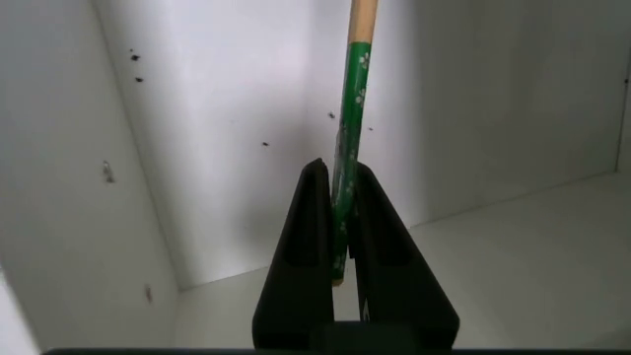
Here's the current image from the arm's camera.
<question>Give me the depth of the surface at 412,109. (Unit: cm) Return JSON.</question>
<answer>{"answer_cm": 24.1}</answer>
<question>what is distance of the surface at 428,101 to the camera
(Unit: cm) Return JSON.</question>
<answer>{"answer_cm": 24.3}</answer>
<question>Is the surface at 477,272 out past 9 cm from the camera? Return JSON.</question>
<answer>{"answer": true}</answer>
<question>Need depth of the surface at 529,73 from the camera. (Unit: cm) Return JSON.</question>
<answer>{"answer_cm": 25.0}</answer>
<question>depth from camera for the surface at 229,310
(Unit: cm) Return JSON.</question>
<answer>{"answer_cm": 21.4}</answer>
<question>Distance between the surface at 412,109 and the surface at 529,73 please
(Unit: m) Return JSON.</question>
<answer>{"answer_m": 0.102}</answer>
